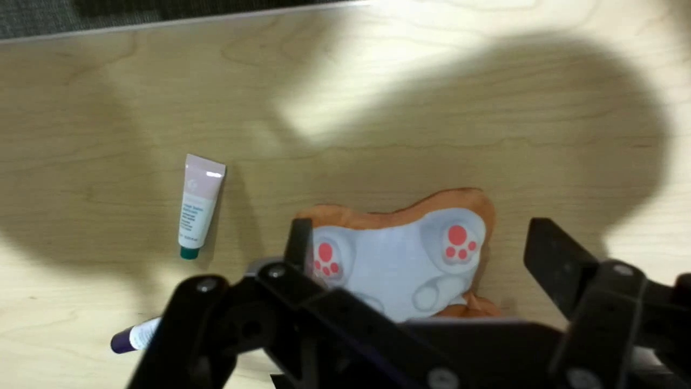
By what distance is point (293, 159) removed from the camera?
0.776 feet

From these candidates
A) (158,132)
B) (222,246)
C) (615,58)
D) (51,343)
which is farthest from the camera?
(51,343)

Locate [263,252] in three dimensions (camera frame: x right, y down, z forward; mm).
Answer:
(-57, 38, 267)

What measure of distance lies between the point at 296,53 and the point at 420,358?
178 millimetres

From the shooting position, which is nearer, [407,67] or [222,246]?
[407,67]

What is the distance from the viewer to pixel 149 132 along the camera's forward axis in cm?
24.1

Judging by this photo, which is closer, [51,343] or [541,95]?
[541,95]

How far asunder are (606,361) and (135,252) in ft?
0.939

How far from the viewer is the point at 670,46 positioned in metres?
0.189

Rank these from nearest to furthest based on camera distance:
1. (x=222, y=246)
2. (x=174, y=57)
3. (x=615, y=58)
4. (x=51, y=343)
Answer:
(x=615, y=58) < (x=174, y=57) < (x=222, y=246) < (x=51, y=343)

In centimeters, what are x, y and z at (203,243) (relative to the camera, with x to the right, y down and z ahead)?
(-9.5, 3.1, 26.1)

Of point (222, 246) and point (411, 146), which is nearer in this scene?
point (411, 146)

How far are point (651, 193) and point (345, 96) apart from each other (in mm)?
177

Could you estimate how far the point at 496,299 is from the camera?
0.851 ft

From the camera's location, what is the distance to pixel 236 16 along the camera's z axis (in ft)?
0.680

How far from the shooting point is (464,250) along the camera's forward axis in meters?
0.194

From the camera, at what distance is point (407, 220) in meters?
0.198

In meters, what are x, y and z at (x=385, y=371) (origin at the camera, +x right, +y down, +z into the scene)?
(0.007, 0.032, 0.073)

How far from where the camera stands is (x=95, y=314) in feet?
1.018

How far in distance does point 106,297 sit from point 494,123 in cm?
30.1

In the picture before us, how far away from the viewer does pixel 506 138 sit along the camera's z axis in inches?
8.50

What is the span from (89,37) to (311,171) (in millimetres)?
144

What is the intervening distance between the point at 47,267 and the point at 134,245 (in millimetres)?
79
